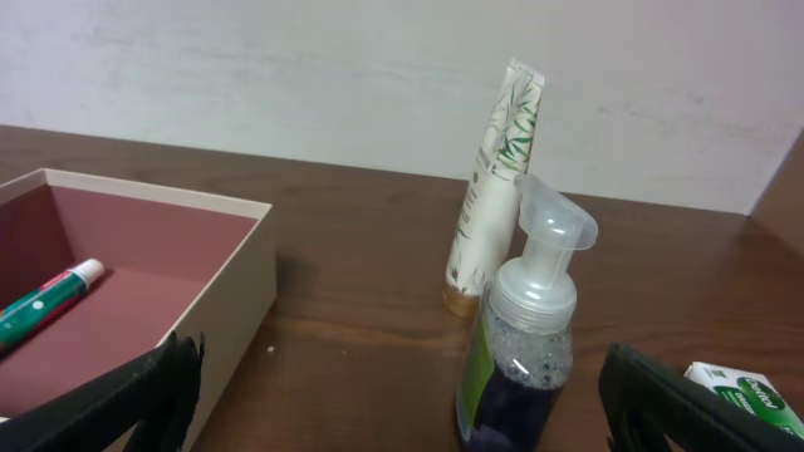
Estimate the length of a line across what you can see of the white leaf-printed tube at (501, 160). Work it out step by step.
True size: about 20.5 cm
Opposite edges: (462, 316), (526, 67)
Size in pixels = sqrt((526 - 462)^2 + (316 - 67)^2) = 257 px
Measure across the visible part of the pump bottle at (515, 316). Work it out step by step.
True size: about 4.5 cm
Opposite edges: (480, 308), (569, 329)
Size in pixels = sqrt((569 - 480)^2 + (329 - 308)^2) = 91 px
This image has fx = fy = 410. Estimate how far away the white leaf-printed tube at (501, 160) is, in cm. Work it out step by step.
Depth = focal length * true size / size in pixels = 410 * 20.5 / 257 = 32.7 cm
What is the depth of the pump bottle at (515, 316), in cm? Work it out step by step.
Depth = focal length * true size / size in pixels = 410 * 4.5 / 91 = 20.3 cm
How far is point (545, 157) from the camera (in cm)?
59.0
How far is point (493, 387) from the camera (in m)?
0.20
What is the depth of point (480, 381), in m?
0.21
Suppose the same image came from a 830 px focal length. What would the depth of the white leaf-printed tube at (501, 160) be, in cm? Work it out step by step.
Depth = focal length * true size / size in pixels = 830 * 20.5 / 257 = 66.2 cm
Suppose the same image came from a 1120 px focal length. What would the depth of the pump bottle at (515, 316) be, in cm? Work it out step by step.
Depth = focal length * true size / size in pixels = 1120 * 4.5 / 91 = 55.4 cm
